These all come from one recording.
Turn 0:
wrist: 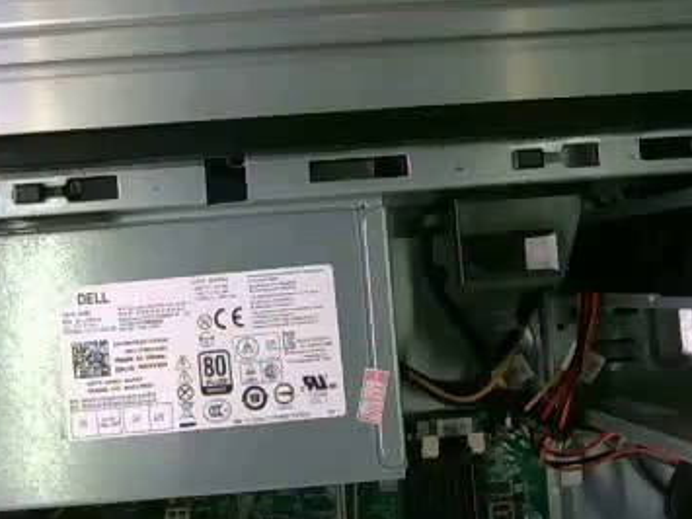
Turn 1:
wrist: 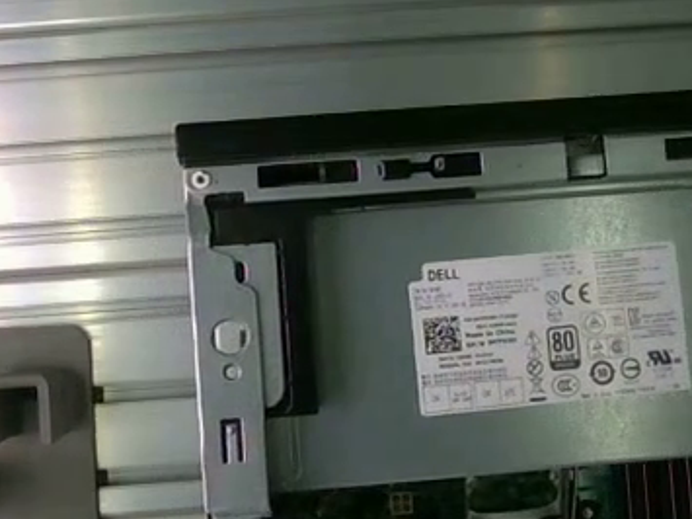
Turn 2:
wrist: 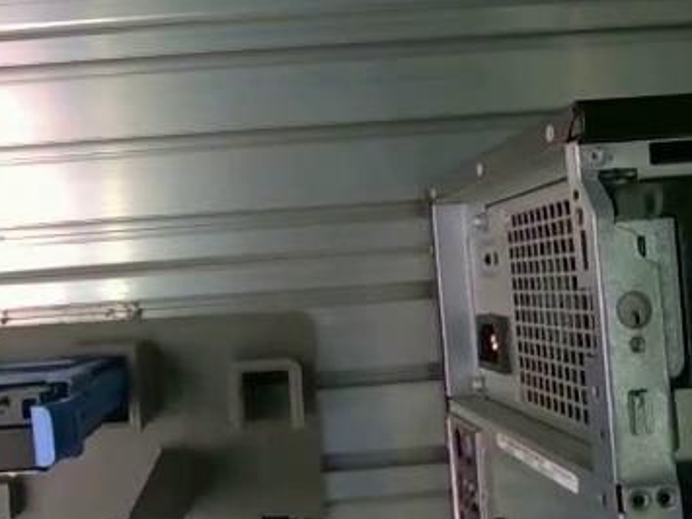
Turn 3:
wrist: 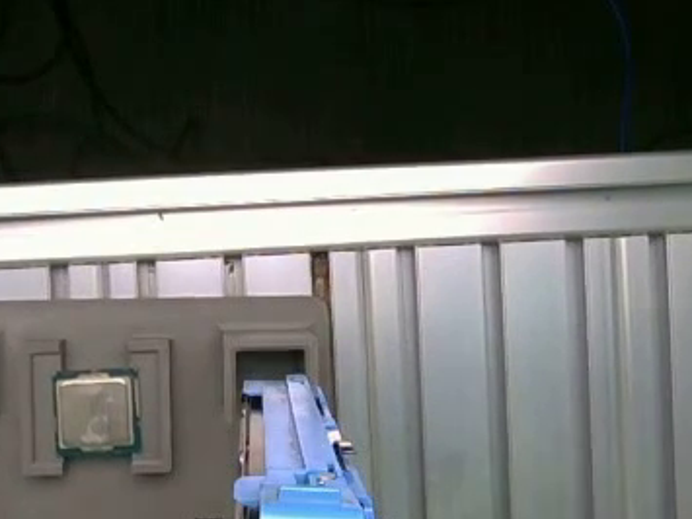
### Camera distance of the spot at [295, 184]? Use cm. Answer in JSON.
{"answer_cm": 35.6}

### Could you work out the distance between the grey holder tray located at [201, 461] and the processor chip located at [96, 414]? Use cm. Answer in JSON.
{"answer_cm": 5.2}

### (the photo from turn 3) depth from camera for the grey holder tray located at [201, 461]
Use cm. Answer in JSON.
{"answer_cm": 34.1}

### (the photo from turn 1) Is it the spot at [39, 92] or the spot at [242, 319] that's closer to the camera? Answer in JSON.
{"answer": "spot at [242, 319]"}

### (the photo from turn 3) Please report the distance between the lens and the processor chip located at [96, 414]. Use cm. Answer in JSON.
{"answer_cm": 32.4}

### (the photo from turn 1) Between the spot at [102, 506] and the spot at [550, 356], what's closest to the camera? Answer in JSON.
{"answer": "spot at [550, 356]"}

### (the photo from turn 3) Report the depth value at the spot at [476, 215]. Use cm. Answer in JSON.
{"answer_cm": 36.9}

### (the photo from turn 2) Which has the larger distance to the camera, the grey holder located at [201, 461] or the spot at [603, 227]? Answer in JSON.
{"answer": "grey holder located at [201, 461]"}

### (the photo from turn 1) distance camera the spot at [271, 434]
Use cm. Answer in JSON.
{"answer_cm": 21.2}

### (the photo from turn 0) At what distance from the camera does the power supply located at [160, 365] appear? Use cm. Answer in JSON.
{"answer_cm": 21.0}

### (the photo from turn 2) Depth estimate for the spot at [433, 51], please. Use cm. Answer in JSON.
{"answer_cm": 38.8}

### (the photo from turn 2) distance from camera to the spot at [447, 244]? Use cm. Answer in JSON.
{"answer_cm": 37.3}

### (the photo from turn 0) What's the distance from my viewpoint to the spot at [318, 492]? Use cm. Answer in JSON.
{"answer_cm": 35.1}

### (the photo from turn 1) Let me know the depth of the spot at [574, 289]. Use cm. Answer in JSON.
{"answer_cm": 22.6}

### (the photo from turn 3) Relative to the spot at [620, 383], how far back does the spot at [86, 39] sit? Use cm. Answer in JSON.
{"answer_cm": 76.6}

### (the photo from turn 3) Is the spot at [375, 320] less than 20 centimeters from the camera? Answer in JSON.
{"answer": false}

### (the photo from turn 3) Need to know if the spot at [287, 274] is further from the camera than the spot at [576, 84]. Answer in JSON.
{"answer": false}

